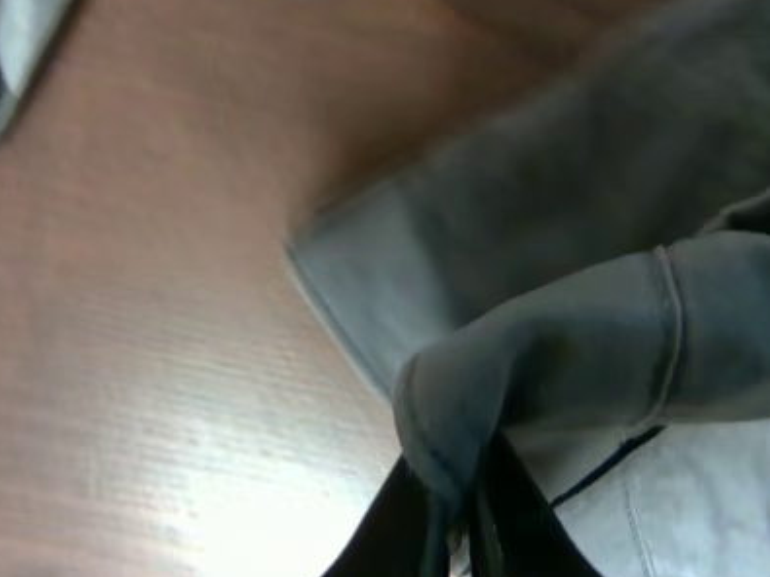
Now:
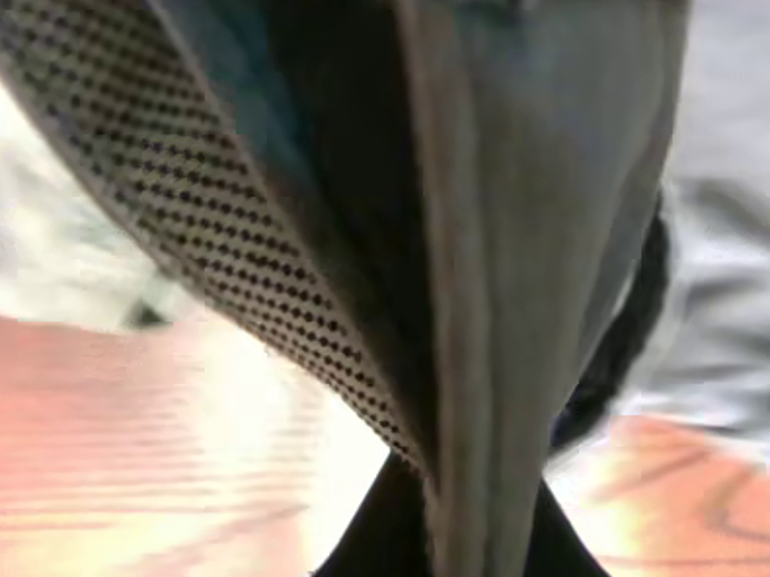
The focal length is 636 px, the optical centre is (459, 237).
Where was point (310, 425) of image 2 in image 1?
[95, 424]
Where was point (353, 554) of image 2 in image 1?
on the gripper
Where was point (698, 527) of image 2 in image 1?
out of view
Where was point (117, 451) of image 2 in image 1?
out of view
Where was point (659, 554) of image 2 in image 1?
out of view
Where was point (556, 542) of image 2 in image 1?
on the gripper
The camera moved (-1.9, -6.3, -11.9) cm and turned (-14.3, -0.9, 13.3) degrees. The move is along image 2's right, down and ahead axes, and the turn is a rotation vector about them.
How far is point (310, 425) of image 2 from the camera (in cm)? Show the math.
Same point in image 1: (95, 424)
Lens distortion: small
With the camera's turn undone = (95, 424) rotated by (14.3, 0.9, -13.3) degrees = (159, 332)
Parallax in x = 159 − 310 = -151 px
Pixels from centre = 159 − 459 = -300 px
Depth = (focal length × move right − pixels from centre × move ahead) / parallax = (636 × (-1.9) − (-300) × (-11.9)) / (-151) = (-1208.4 − 3570) / (-151) = -4778.4 / (-151) = 31.6 cm
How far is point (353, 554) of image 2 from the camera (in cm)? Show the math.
Same point in image 1: it moves with the camera, so can't triangulate
Estimated depth ≈ 5.9 cm
